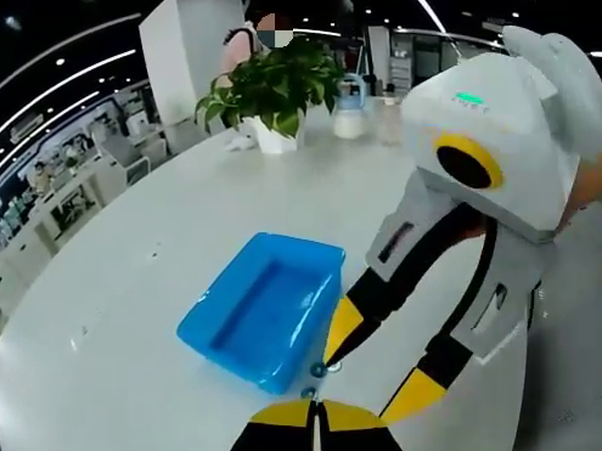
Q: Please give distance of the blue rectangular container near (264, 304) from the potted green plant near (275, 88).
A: 473 millimeters.
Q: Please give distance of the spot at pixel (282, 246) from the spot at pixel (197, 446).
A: 260 millimeters.
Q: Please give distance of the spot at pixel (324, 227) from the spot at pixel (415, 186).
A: 286 millimeters.
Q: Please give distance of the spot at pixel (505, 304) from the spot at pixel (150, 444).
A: 348 millimeters.
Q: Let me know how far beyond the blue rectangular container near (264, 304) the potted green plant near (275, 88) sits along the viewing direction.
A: 222 millimeters.
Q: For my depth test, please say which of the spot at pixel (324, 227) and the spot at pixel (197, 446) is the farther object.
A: The spot at pixel (324, 227).
